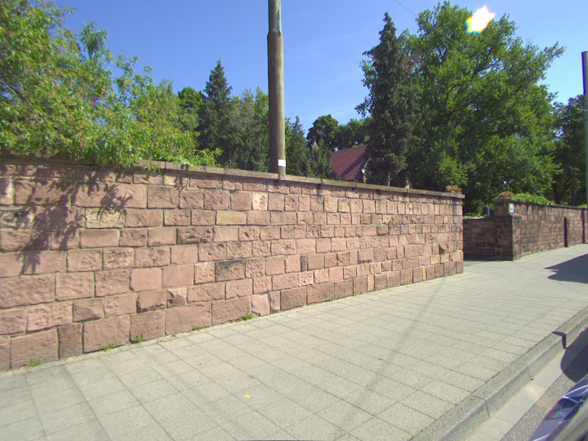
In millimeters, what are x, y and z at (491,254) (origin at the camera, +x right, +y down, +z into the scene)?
(7205, 1199, 13652)

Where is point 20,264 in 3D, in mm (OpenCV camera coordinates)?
(-2493, 388, 3232)

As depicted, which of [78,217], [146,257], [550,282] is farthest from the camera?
[550,282]

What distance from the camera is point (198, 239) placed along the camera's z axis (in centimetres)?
441

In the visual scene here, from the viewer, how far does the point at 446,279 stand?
8.24 metres

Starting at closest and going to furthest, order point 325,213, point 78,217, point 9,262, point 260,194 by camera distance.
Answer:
point 9,262 → point 78,217 → point 260,194 → point 325,213

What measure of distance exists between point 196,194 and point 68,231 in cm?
143

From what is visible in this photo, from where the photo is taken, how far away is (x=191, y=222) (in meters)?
4.41

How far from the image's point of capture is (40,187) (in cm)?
333

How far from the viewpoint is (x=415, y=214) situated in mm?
7929

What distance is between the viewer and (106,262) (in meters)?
3.73

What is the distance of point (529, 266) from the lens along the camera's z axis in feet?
36.2

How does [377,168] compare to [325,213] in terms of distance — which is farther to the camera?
[377,168]

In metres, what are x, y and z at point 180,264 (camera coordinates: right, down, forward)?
(-1.34, 0.50, 4.28)

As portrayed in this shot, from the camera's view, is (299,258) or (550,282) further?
(550,282)

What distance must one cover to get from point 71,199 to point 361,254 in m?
4.66

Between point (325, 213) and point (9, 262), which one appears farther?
point (325, 213)

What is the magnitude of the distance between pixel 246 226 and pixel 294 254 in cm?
95

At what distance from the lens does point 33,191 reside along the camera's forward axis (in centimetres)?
330

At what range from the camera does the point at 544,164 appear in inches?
1091

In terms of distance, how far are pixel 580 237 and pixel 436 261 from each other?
53.1 ft

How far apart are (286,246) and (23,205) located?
3.25m

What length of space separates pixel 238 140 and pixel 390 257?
62.1ft
